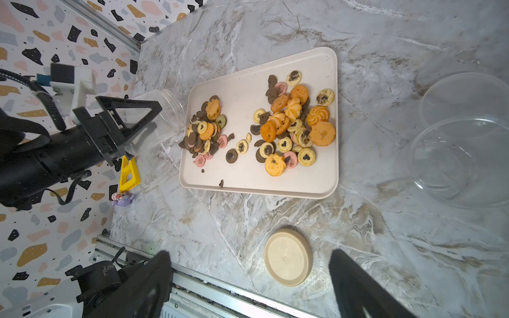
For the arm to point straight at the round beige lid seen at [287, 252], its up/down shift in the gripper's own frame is 0.18 m down.
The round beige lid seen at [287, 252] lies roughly 0.24 m from the fingertips.
